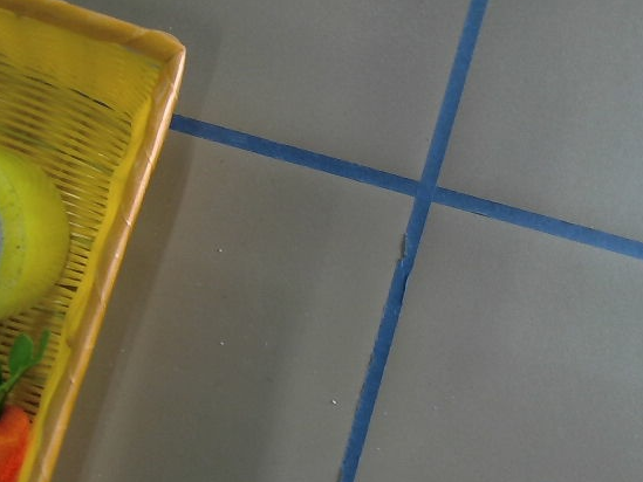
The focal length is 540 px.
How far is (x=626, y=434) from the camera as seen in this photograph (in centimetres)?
32.8

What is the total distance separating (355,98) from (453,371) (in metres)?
0.18

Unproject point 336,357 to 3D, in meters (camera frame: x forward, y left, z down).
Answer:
(0.333, -0.009, 0.072)

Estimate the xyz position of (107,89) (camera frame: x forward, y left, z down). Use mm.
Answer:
(315, 123, -87)

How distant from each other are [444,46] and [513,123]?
64 mm

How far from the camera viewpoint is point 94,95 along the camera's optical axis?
0.33m

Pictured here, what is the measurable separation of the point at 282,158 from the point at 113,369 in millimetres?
166

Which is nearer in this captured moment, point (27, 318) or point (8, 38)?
point (8, 38)

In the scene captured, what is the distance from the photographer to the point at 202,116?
337mm

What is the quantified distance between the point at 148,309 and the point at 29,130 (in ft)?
0.43

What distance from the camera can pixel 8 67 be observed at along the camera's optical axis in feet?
1.09

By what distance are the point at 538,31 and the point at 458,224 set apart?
0.426ft

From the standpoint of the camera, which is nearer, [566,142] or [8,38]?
[8,38]

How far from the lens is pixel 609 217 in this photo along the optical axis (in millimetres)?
331

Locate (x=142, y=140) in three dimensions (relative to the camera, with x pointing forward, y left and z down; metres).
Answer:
(0.278, 0.091, -0.051)

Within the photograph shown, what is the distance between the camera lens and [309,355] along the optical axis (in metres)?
0.33

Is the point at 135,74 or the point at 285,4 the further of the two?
the point at 285,4

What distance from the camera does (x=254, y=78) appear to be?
1.106 ft

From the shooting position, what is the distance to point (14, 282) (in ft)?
0.96

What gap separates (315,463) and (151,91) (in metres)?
0.24

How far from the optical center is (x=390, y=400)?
1.091ft
